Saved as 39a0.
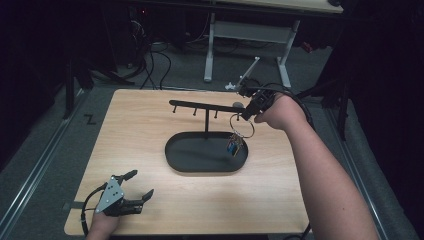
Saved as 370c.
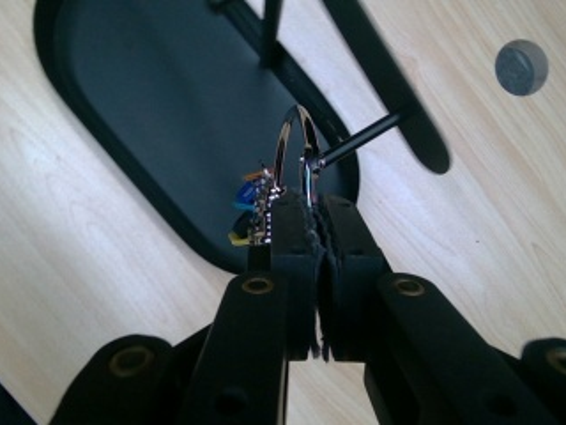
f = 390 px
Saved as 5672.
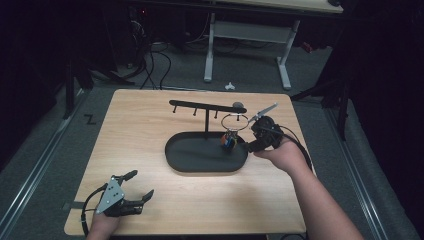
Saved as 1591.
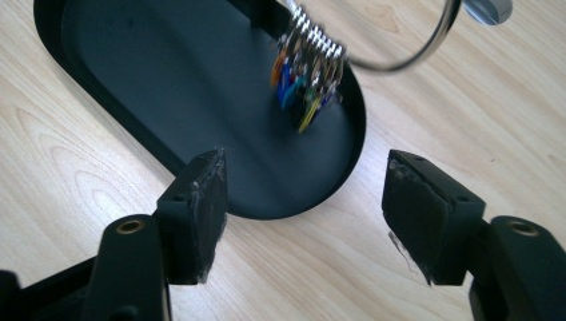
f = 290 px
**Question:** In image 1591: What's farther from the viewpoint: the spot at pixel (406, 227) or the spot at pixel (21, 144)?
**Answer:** The spot at pixel (21, 144).

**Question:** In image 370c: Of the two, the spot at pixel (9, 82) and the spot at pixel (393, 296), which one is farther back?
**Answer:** The spot at pixel (9, 82).

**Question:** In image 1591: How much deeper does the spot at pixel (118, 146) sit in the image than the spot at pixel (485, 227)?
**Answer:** 17 cm.

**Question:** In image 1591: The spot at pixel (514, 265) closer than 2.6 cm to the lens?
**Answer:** No.

